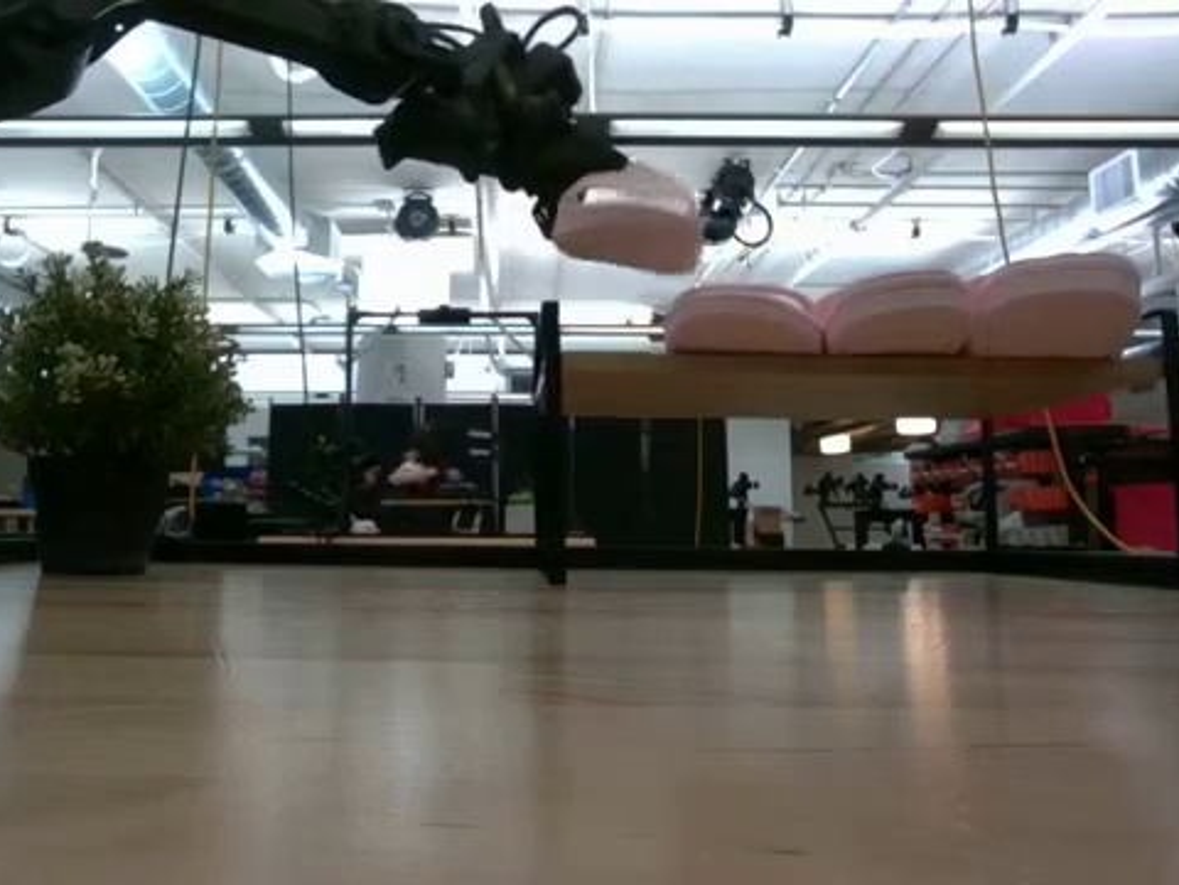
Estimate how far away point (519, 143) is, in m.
0.58
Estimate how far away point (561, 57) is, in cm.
62.1
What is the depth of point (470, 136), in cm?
62.1
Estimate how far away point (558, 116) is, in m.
0.59
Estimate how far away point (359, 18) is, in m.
0.60
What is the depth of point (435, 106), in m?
0.64
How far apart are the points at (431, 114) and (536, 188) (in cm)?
10.9
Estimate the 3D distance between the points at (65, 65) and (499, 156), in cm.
29.4
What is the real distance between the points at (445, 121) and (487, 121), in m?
0.09
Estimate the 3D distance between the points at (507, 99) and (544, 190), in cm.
7.4
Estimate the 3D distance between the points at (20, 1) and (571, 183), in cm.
36.4
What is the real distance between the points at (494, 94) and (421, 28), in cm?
11.3
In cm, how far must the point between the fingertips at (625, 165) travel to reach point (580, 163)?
3.2
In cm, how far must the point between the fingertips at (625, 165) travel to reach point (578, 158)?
3.4
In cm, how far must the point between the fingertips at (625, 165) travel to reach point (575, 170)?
3.6
